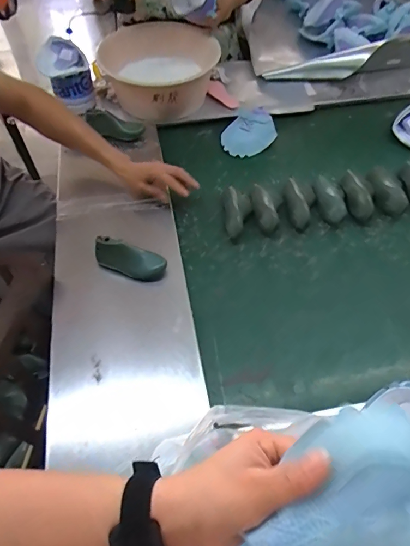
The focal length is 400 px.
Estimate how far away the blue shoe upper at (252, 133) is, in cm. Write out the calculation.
Endpoints: (220, 135), (277, 135)
Real span ≈ 13.9 cm
Span in pixels = 277 - 220 = 57 px
Depth = focal length · real span / span in pixels = 400 · 13.9 / 57 = 97.5 cm
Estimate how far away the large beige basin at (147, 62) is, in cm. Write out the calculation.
Endpoints: (95, 59), (219, 59)
Real span ≈ 31.6 cm
Span in pixels = 219 - 95 = 124 px
Depth = focal length · real span / span in pixels = 400 · 31.6 / 124 = 101.9 cm
